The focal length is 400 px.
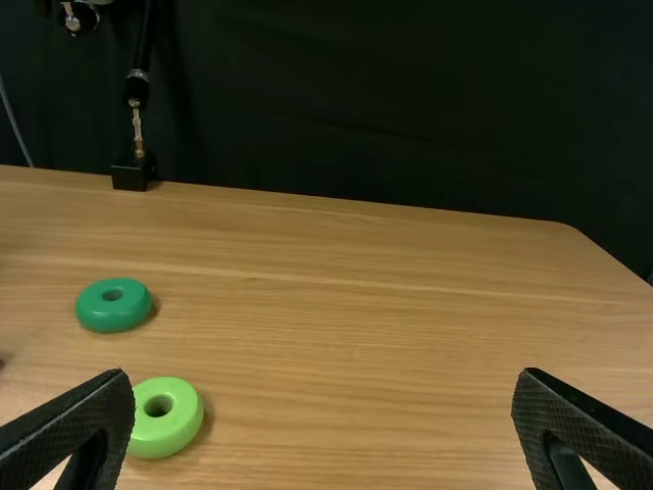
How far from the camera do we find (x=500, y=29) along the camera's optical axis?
0.594 meters

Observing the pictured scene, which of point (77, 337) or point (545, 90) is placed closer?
point (77, 337)

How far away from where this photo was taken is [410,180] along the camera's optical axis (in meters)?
0.708

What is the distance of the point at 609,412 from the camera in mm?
68

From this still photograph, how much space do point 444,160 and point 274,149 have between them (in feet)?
0.971

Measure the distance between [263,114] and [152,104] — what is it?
187 millimetres

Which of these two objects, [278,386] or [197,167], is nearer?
[278,386]

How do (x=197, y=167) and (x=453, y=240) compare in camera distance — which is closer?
(x=453, y=240)

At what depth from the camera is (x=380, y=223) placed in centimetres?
57.2

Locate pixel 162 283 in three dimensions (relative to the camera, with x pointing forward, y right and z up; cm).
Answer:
(38.9, -15.5, -3.6)

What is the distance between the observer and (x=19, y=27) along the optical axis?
58.7 centimetres

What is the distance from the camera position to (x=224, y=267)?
16.75 inches

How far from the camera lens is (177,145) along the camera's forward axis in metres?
0.691

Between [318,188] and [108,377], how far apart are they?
0.648 meters

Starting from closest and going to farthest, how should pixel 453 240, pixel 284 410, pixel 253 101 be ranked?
pixel 284 410, pixel 453 240, pixel 253 101

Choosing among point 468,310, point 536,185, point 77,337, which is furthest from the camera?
point 536,185

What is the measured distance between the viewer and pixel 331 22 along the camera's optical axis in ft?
1.964

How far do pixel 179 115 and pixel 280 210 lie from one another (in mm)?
270

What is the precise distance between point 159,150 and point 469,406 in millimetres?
630

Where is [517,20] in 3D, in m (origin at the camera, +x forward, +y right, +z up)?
(0.588, 0.297, 0.340)

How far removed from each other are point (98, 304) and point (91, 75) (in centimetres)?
46.9

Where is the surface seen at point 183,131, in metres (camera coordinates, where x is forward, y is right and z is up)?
(0.679, -0.236, 0.199)

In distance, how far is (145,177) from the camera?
565mm
